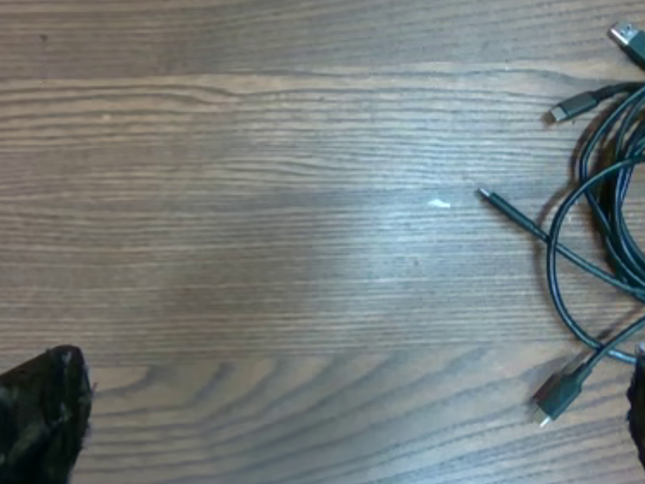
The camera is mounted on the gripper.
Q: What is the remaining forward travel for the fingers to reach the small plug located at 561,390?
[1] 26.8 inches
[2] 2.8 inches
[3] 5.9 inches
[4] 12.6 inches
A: 3
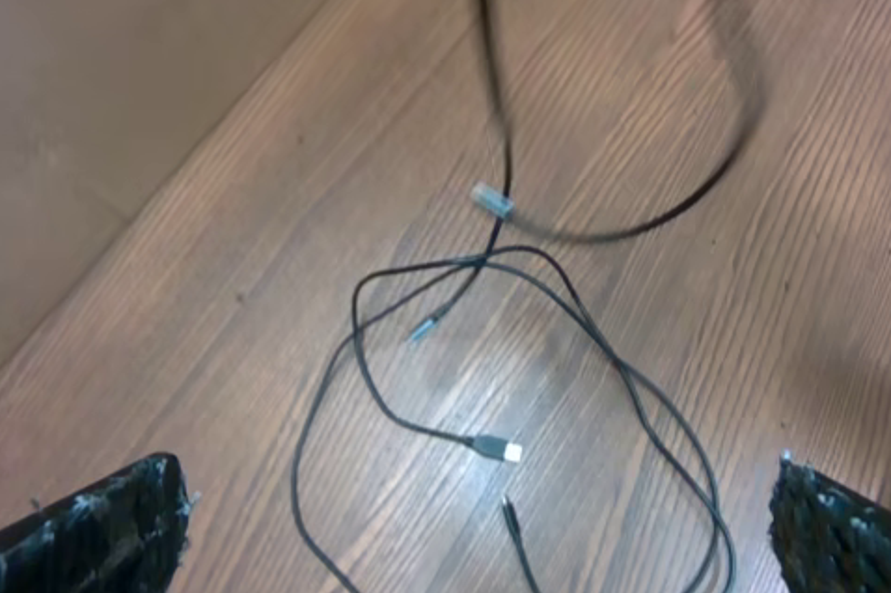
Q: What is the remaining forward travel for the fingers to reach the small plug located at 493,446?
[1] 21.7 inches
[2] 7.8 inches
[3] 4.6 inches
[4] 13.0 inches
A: 4
